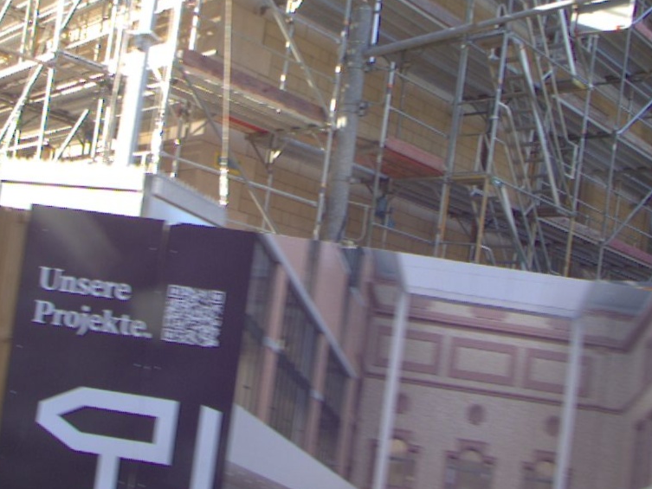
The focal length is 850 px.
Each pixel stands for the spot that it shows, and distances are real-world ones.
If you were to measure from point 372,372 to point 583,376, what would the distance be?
1065mm

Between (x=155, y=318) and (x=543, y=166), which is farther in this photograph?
(x=543, y=166)

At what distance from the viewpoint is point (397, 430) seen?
4.29 metres

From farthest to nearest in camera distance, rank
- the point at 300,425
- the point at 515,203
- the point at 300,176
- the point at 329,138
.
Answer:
the point at 515,203, the point at 300,176, the point at 329,138, the point at 300,425

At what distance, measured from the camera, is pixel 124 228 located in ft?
14.3

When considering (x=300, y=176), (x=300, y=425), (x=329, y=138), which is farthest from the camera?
(x=300, y=176)

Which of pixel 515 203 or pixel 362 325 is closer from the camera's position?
pixel 362 325

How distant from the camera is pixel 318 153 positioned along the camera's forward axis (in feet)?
41.4

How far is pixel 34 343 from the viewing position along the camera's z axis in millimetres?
4292

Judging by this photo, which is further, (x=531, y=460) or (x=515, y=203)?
(x=515, y=203)

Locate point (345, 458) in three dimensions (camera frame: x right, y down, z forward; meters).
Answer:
(0.09, 1.03, 4.23)

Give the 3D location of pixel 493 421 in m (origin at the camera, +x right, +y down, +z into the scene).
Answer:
(0.84, 0.86, 4.34)

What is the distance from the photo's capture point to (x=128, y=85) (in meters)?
5.17

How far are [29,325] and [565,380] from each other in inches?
109

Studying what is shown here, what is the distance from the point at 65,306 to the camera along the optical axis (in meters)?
4.29

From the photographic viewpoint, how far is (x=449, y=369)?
437 centimetres

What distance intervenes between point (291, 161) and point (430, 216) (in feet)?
11.8

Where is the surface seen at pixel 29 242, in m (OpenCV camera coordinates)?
(-1.56, -0.01, 4.39)

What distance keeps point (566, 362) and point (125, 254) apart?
7.57 ft

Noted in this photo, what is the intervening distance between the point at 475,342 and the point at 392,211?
33.4ft

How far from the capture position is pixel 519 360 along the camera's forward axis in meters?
4.39

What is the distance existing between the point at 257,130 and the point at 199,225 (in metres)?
7.66

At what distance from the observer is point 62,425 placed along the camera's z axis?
168 inches
